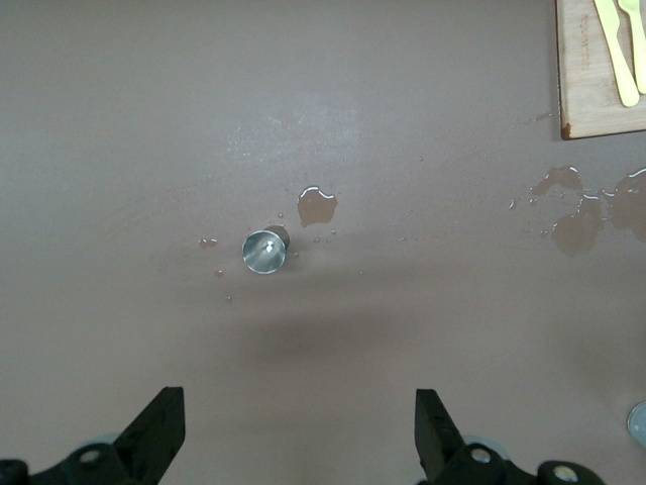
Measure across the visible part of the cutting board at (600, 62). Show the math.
Actual size ~ 14.2 cm
Opposite edges: (599, 22), (604, 135)
Size in pixels = sqrt((604 - 599)**2 + (135 - 22)**2) = 113 px
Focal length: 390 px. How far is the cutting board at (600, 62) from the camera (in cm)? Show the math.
Depth = focal length * actual size / size in pixels = 390 * 14.2 / 113 = 49.0 cm
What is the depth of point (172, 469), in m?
0.589
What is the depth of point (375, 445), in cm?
59.5
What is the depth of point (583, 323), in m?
0.577
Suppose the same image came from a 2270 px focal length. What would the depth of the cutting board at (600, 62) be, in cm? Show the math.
Depth = focal length * actual size / size in pixels = 2270 * 14.2 / 113 = 285.3 cm
